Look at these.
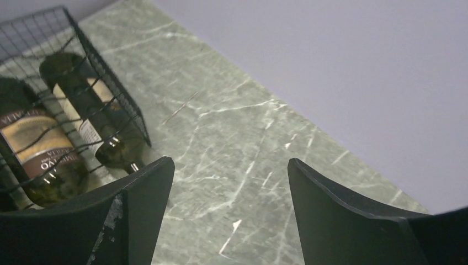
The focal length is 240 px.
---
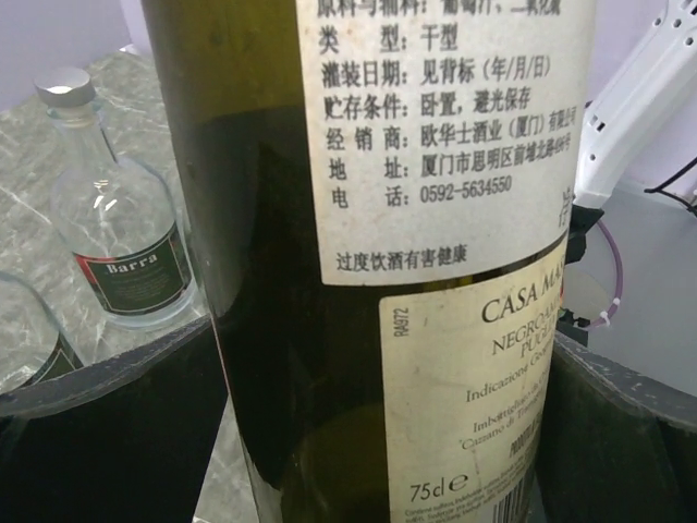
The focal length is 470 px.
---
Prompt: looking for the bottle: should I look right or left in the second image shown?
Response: left

